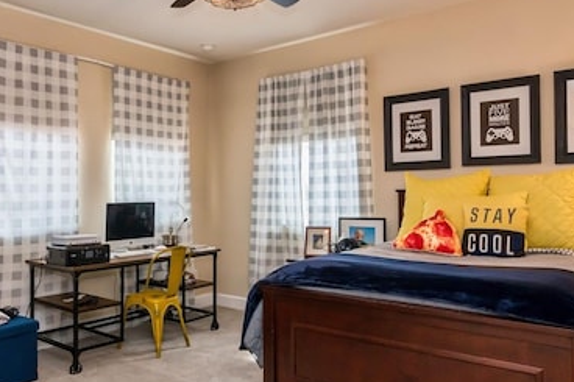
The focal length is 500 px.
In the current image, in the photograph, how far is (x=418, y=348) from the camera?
2072 millimetres

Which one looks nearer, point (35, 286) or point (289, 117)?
point (35, 286)

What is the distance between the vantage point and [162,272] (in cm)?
452

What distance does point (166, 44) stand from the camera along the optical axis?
461 cm

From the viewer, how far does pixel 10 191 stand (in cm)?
347

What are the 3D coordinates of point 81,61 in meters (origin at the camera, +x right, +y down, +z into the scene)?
(-1.73, -1.09, 4.05)

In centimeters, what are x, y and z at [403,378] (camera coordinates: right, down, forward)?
(48, 79, 211)

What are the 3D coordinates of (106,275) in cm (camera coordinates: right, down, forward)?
(-158, 74, 418)

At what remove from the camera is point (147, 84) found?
4.56 meters

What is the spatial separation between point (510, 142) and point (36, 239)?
3569mm

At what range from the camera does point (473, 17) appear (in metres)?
3.90

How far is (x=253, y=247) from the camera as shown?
15.9 feet

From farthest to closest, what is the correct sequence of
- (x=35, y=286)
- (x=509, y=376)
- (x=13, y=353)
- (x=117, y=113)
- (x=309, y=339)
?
(x=117, y=113) > (x=35, y=286) > (x=13, y=353) > (x=309, y=339) > (x=509, y=376)

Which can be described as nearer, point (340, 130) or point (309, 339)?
point (309, 339)

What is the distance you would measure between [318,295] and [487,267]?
79 centimetres

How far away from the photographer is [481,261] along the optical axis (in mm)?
2741

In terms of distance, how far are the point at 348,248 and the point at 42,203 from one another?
241cm

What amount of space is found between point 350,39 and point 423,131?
107 centimetres

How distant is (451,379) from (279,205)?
2886 mm

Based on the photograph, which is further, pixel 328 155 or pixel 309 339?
pixel 328 155

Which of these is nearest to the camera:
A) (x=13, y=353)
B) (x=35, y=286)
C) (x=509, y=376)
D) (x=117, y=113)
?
(x=509, y=376)

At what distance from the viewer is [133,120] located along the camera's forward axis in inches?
174

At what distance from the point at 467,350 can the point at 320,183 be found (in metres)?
2.67
